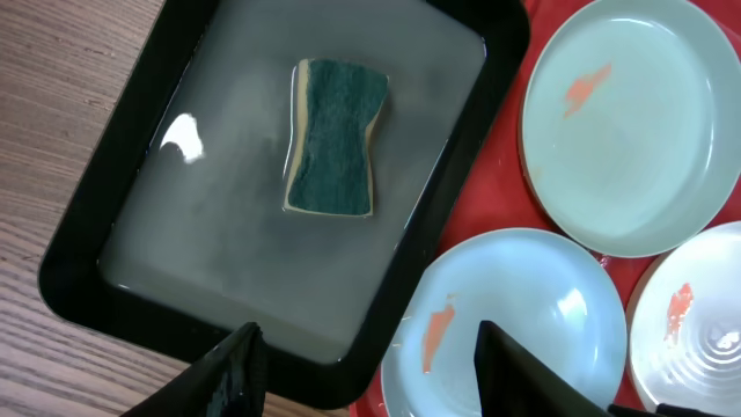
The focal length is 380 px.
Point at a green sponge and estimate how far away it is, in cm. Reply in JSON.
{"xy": [340, 88], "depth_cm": 21.5}
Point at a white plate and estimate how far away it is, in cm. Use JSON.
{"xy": [631, 121], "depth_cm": 28.2}
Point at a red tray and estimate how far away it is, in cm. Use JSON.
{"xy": [498, 204], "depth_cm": 27.0}
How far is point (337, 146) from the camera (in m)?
0.219
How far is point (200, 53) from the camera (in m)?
0.228
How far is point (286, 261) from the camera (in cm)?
24.7
